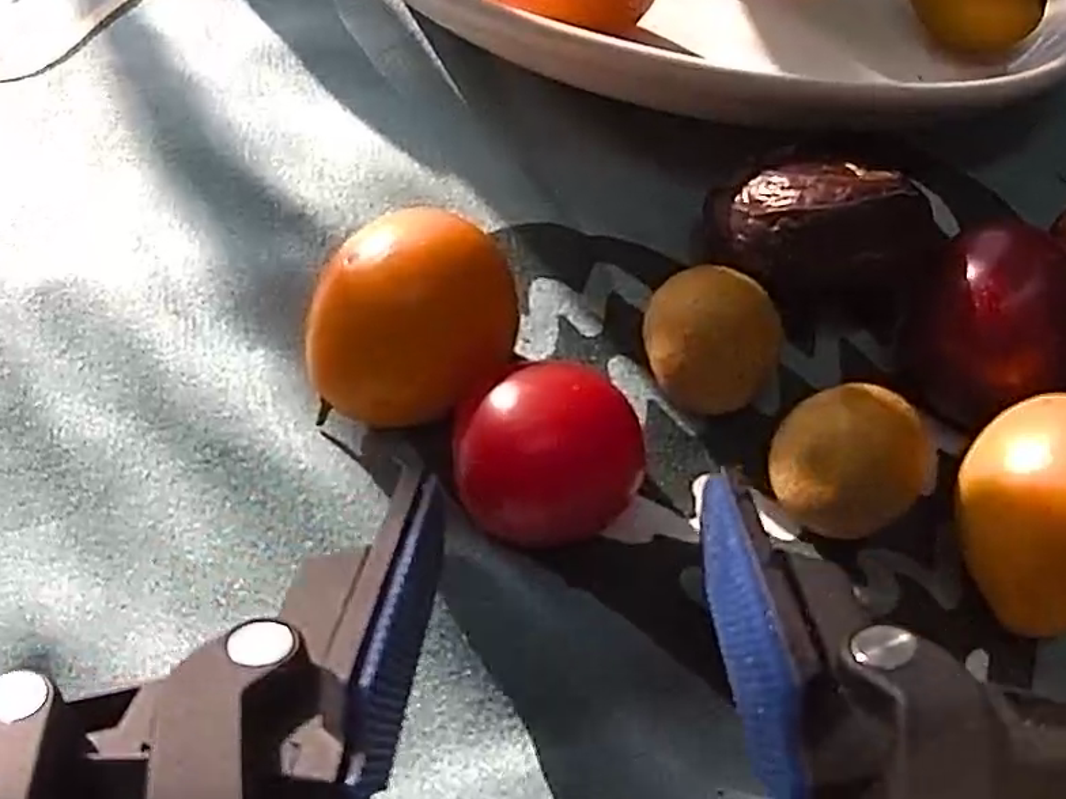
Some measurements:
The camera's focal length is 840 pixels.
**Which direction, right or left, is a sideways-moving arm going if it passes over the large orange at (414, 305) before the yellow fruit at (707, 324)?**
Right

**Counting pixel columns from the left edge, does the yellow fruit at (707, 324) come before the middle column?**
No

